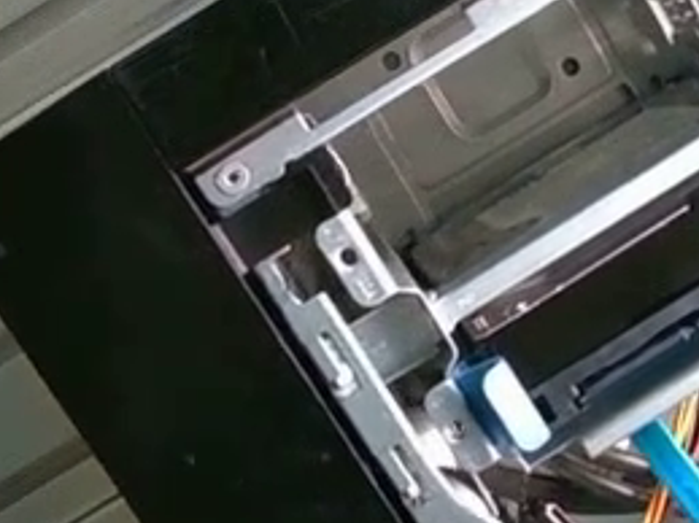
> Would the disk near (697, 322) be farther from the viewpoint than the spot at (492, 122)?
no
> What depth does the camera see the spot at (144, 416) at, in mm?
~170 mm
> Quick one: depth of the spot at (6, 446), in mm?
~350 mm
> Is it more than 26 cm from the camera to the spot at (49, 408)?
yes
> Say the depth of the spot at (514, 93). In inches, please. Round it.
~13 in
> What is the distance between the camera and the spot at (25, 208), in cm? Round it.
~17 cm
